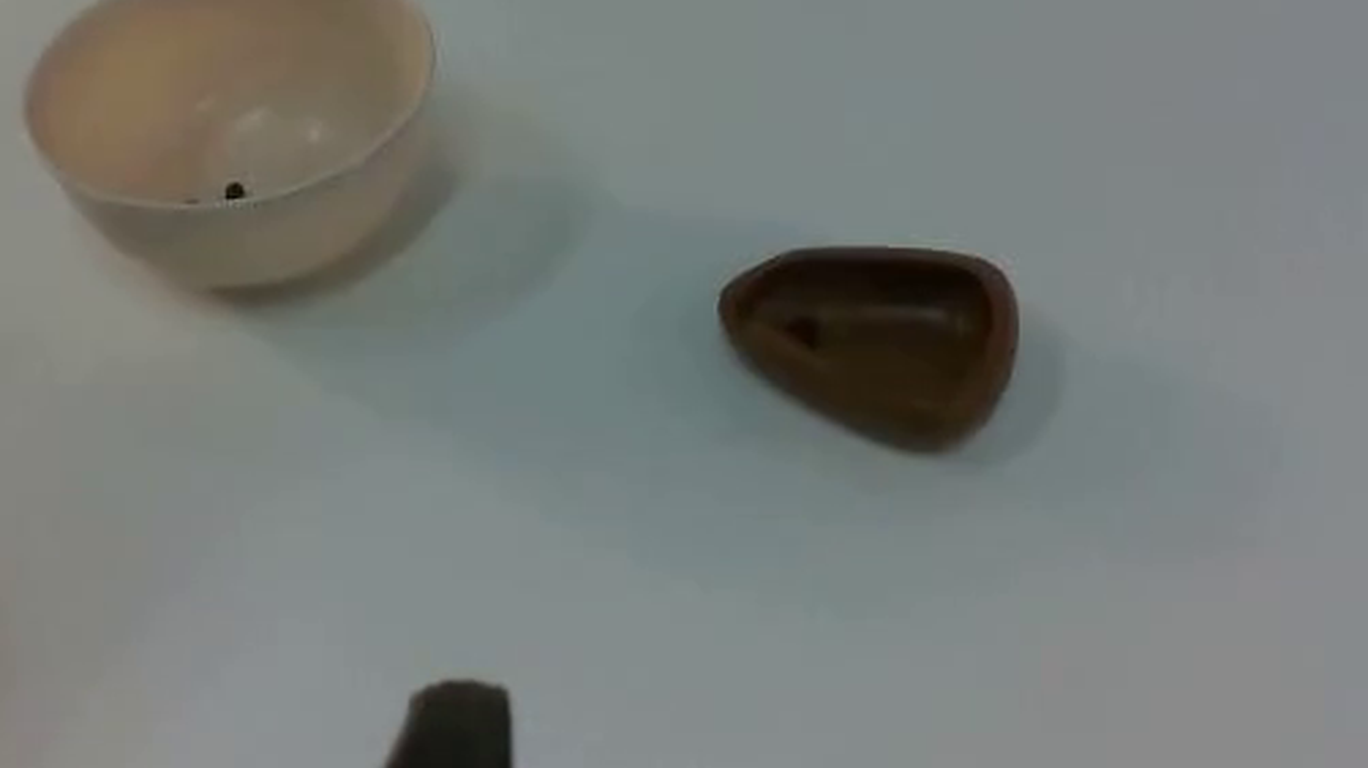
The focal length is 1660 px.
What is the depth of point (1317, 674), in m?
0.460
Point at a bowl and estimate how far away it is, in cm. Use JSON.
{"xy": [227, 113], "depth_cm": 65.5}
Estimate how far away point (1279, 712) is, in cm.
45.3
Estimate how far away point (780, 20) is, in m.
0.695
